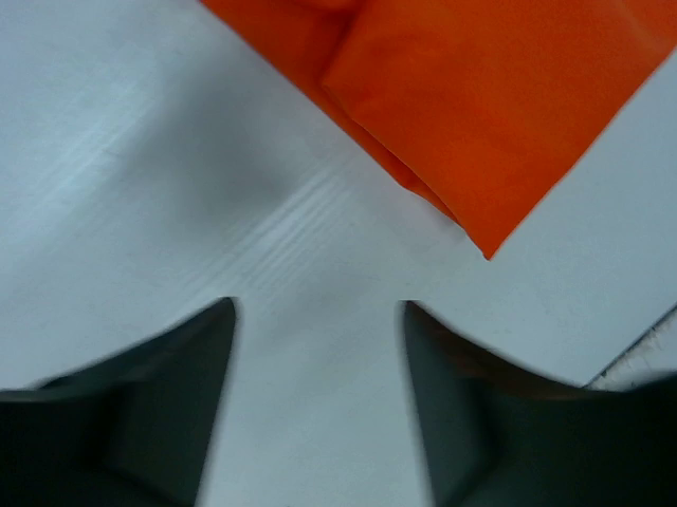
Q: What's the distance from my viewpoint to the spot at x=144, y=451? No need to be exact.
A: ~8 cm.
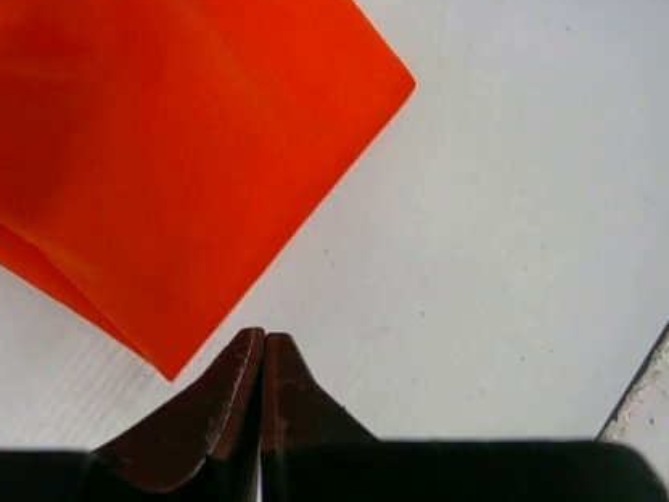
Q: What's the distance from my viewpoint to the spot at x=552, y=53? No need to be exact.
A: ~37 cm.
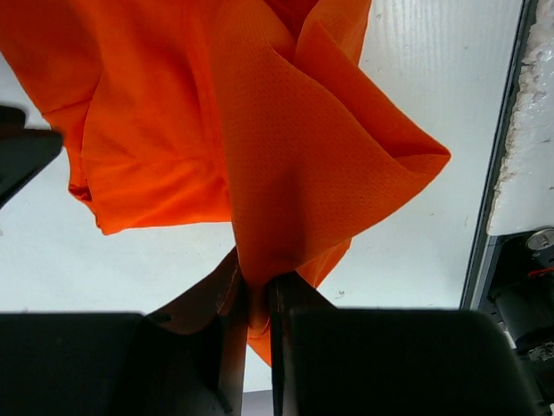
Q: What's the distance from my viewpoint to the spot at x=150, y=280? No need to be exact.
A: ~38 cm.
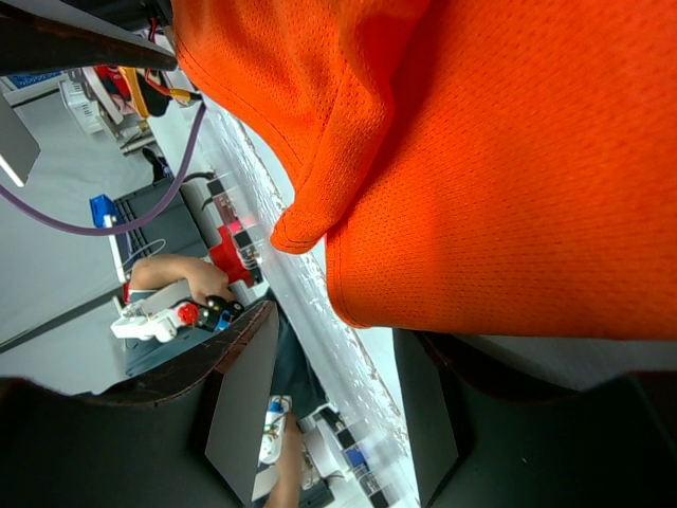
Q: What's the distance from my viewpoint to the spot at x=266, y=89? No need to be exact.
A: ~13 cm.
